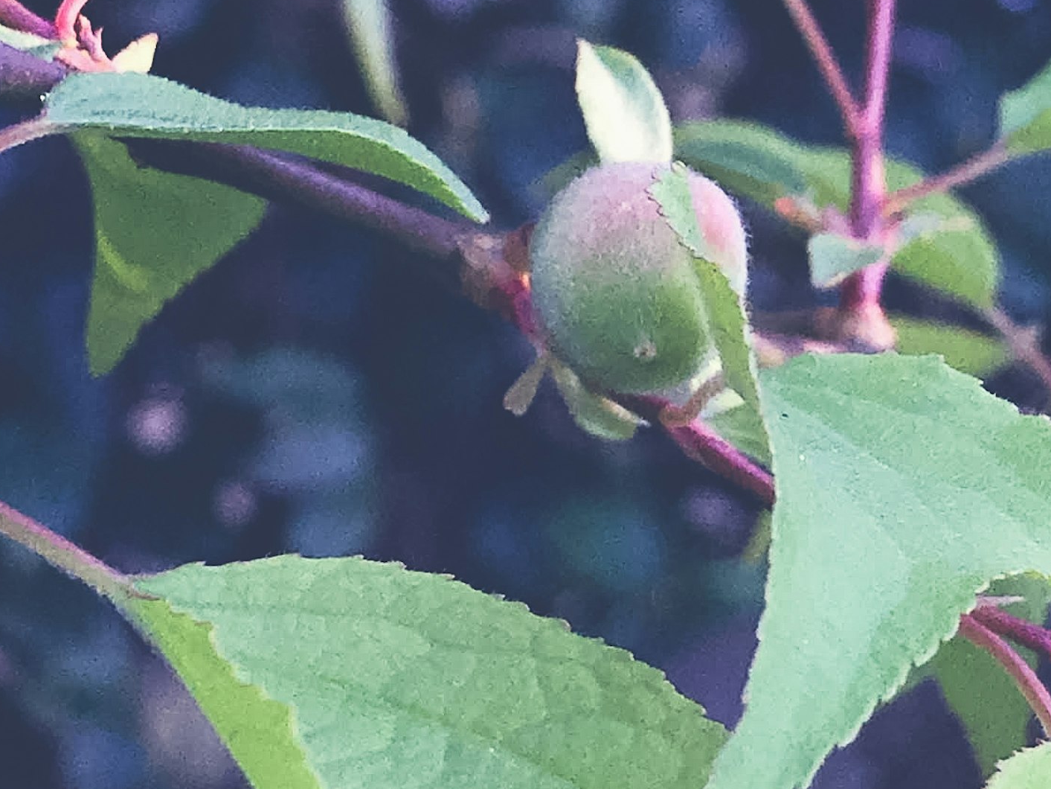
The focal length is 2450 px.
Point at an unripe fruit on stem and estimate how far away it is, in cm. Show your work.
Position in the image: (631, 282)
Opposite edges: (622, 165), (639, 400)
Span in the image = √((639 - 622)² + (400 - 165)²) = 236 px
Physical span ≈ 1.4 cm
Distance from the camera = focal length × physical span / span in the image = 2450 × 1.4 / 236 = 14.5 cm
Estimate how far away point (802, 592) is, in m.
0.122
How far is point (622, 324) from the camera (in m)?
0.149
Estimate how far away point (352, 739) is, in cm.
13.6
